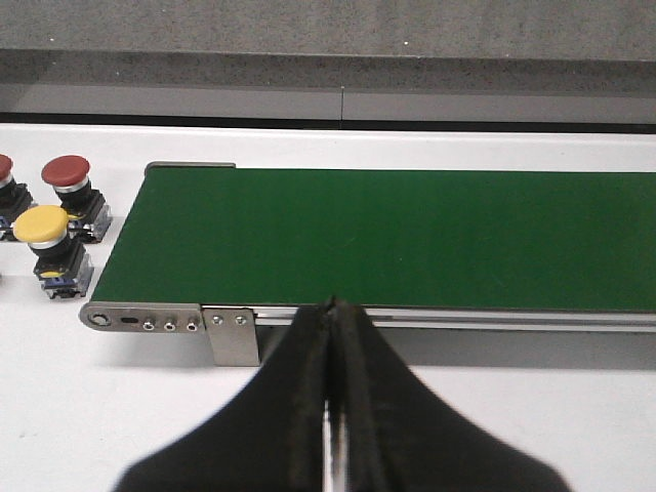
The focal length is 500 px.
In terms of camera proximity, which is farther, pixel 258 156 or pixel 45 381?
pixel 258 156

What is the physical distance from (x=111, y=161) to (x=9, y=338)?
227mm

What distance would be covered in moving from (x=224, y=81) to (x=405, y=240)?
12.13 inches

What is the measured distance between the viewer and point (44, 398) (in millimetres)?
356

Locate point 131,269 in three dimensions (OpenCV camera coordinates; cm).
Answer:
(-13.8, 3.2, 35.5)

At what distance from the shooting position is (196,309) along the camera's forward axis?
329mm

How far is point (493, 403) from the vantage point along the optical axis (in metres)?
0.358

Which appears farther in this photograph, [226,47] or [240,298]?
[226,47]

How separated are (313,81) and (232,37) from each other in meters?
0.103

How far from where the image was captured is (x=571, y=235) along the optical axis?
0.382 m

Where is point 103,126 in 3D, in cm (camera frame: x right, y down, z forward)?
(-27.0, -11.6, 60.5)

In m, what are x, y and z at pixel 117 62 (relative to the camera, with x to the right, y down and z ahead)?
(-0.230, -0.175, 0.550)

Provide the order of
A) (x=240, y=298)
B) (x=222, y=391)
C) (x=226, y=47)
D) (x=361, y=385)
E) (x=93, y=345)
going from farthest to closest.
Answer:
(x=226, y=47)
(x=93, y=345)
(x=222, y=391)
(x=240, y=298)
(x=361, y=385)

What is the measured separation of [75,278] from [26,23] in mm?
357

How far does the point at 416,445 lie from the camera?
0.065 metres

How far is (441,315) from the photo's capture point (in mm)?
333

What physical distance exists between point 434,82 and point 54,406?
0.468 m

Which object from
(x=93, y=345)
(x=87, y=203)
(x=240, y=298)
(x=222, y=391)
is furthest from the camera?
(x=87, y=203)

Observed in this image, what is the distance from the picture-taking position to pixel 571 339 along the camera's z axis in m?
0.396

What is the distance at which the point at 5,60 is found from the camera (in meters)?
0.552

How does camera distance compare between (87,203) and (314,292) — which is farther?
(87,203)

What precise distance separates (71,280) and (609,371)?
0.420m

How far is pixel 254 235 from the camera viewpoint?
1.250 ft
